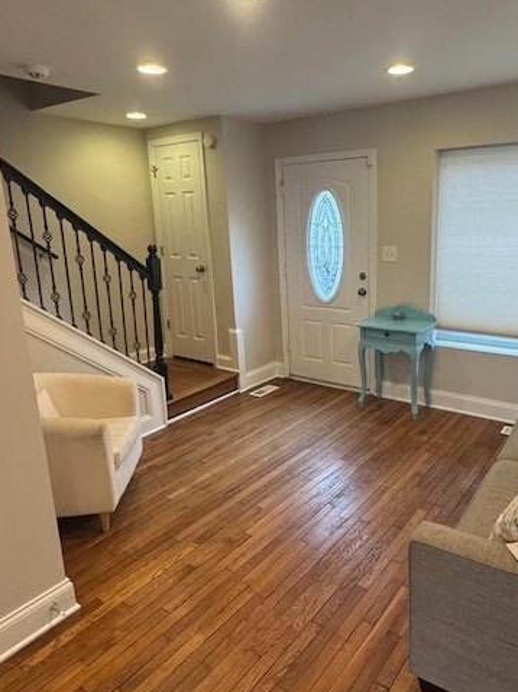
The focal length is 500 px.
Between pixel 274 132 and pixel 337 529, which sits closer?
pixel 337 529

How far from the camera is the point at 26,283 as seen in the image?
4189 millimetres

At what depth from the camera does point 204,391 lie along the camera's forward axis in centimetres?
441

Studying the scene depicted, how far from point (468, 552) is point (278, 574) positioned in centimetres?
115

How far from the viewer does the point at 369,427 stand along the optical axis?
377 centimetres

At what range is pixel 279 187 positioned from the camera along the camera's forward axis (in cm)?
460

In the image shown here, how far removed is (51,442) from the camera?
8.28 feet

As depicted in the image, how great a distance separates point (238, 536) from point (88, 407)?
3.89 ft

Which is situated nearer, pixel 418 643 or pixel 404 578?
pixel 418 643

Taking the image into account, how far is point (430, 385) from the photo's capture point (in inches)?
158

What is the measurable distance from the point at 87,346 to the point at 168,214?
206cm

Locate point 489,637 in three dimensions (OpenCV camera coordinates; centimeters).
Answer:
(66, 83, 136)

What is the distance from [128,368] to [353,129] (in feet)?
8.57

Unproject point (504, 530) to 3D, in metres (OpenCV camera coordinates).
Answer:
(0.73, 0.54, 1.39)

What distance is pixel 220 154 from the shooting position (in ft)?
14.2

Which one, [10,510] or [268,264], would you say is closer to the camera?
[10,510]

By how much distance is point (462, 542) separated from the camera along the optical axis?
1.39 meters

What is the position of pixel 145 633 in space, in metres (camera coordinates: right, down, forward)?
(-0.42, 1.12, 2.06)

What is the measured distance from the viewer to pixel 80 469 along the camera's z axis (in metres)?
2.58

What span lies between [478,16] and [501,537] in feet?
7.05

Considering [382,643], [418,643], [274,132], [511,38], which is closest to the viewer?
[418,643]

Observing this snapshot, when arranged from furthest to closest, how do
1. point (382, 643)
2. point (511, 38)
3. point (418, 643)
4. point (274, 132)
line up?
point (274, 132) → point (511, 38) → point (382, 643) → point (418, 643)

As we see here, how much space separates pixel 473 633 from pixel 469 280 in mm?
2875
